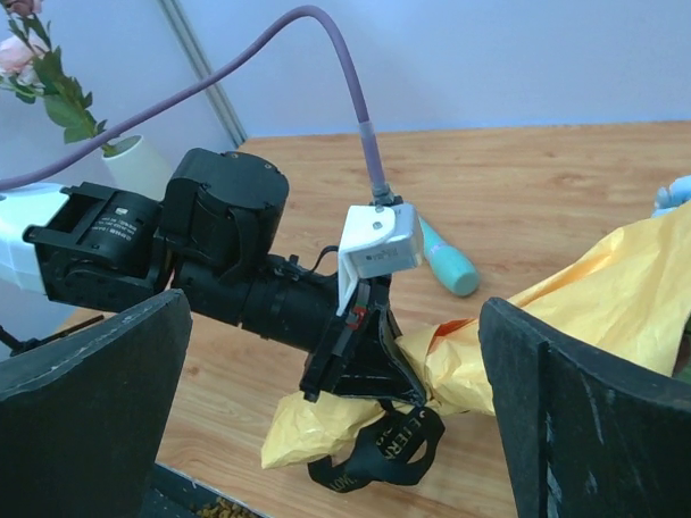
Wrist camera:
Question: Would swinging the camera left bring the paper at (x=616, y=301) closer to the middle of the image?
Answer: No

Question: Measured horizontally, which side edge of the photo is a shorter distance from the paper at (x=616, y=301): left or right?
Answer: Right

